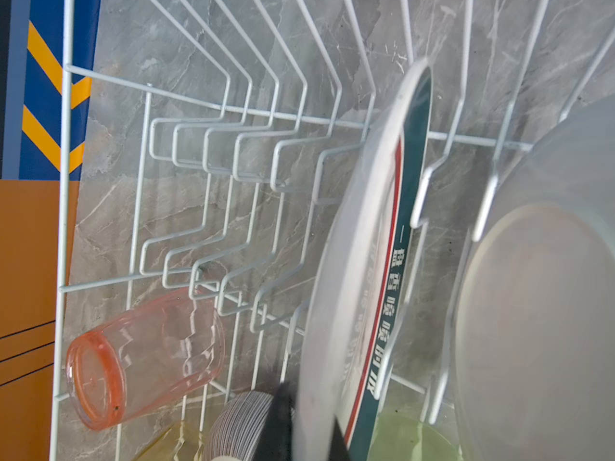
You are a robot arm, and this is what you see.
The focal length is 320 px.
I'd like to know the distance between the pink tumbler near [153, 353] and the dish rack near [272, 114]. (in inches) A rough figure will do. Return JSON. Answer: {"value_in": 8}
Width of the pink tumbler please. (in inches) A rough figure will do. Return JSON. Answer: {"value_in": 3}
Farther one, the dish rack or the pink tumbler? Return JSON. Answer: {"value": "dish rack"}
